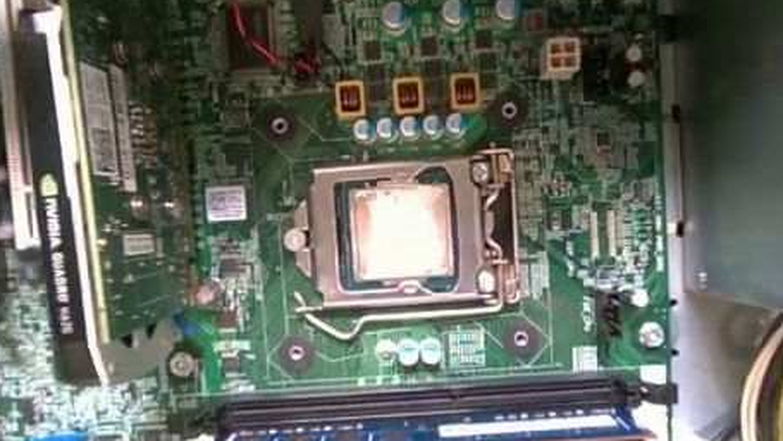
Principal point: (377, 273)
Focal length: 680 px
Along the camera axes (x right, y down, z forward), how far is the CPU socket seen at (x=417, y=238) from the camera in each direction? Give signed values in cm. (1.3, -1.1, 22.1)
